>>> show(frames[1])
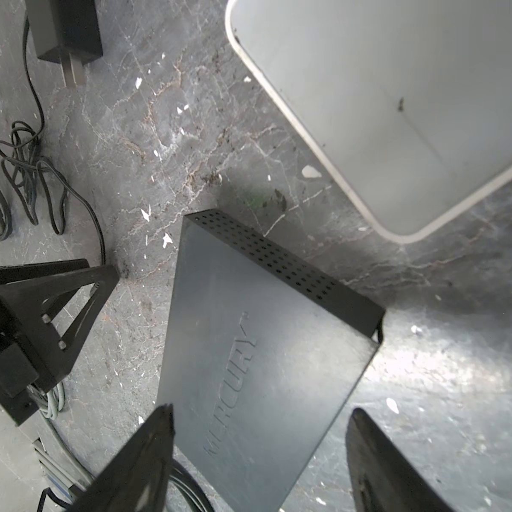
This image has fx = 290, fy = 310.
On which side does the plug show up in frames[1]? left
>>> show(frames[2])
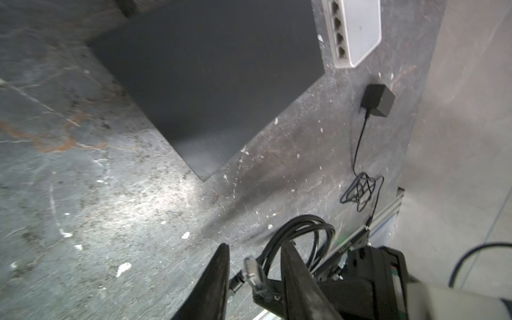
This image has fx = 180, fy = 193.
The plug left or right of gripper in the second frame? right
